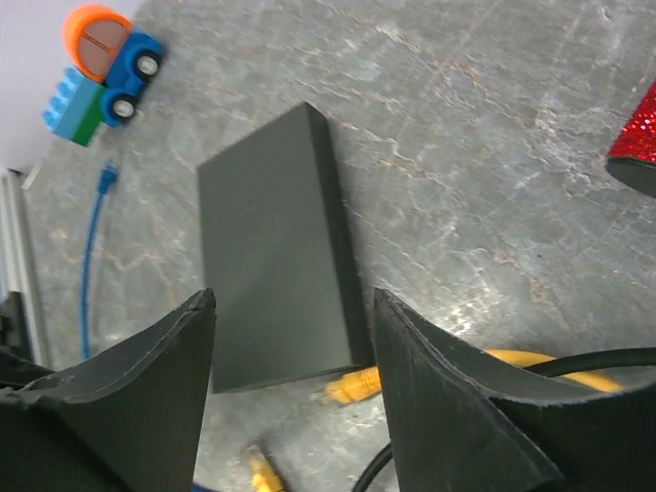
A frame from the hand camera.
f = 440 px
Could you estimate how far point 593,226 is from the camera, in inches?
Answer: 7.7 inches
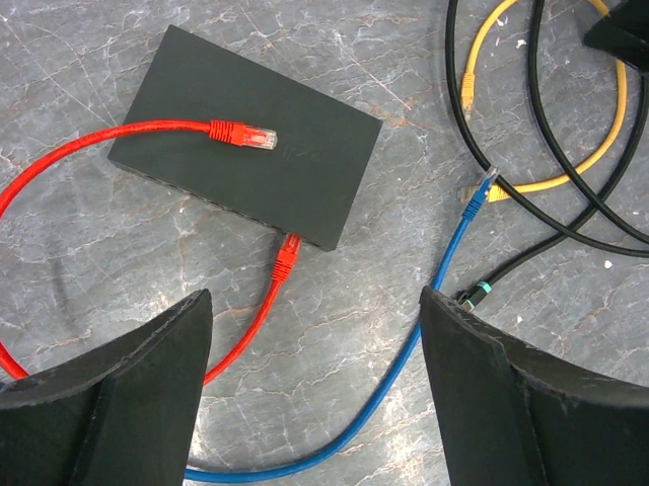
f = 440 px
Could you estimate how far point 91,333 is from the camera, in inches?
Answer: 11.3 inches
